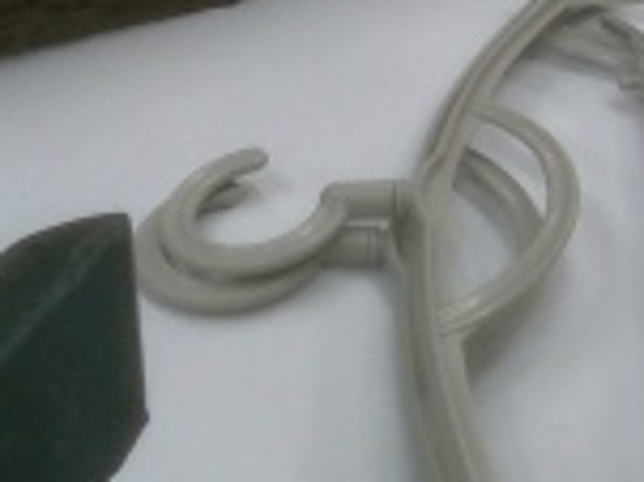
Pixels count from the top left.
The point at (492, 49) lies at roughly 14.1 inches from the camera.
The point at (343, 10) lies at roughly 17.5 inches from the camera.
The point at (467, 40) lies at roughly 16.7 inches from the camera.
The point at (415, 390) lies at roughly 10.2 inches from the camera.
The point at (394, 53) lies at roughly 16.3 inches from the camera.
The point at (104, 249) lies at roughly 3.6 inches from the camera.
